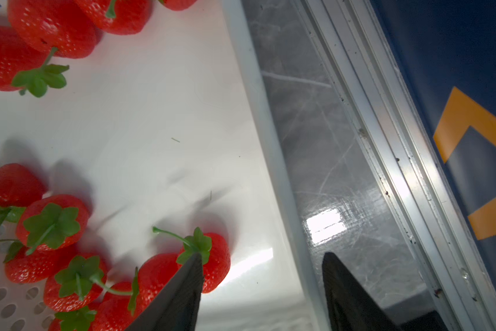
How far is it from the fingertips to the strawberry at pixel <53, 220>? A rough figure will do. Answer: 16 cm
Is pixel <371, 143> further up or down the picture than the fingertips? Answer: up
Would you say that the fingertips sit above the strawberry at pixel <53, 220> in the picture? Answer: no
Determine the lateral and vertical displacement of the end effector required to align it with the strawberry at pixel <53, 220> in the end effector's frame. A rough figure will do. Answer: 16 cm to the left, 2 cm down
